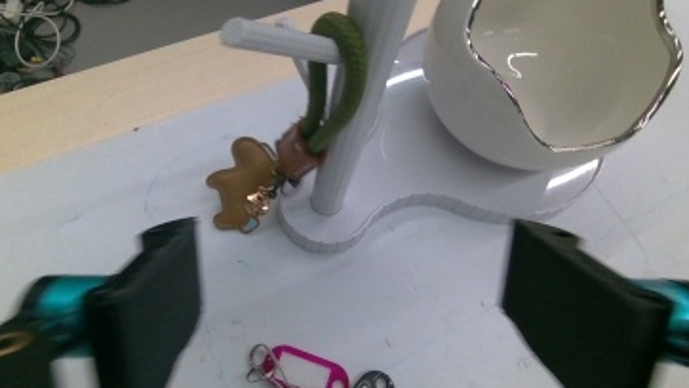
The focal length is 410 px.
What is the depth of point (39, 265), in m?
0.233
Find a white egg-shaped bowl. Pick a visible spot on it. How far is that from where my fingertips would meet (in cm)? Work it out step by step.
Where the fingertips would meet: at (347, 249), depth: about 11.4 cm
White egg-shaped bowl: at (551, 65), depth: about 27.0 cm
Forward = object depth - fingertip depth = 27.0 - 11.4 = 15.6 cm
Right of the fingertips: about 14.8 cm
Down from the fingertips: about -11.1 cm
Distance = sqrt(forward^2 + right^2 + down^2) = sqrt(15.6^2 + 14.8^2 + (-11.1)^2) = 24.2 cm
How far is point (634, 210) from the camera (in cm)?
29.0
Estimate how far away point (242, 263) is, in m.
0.246
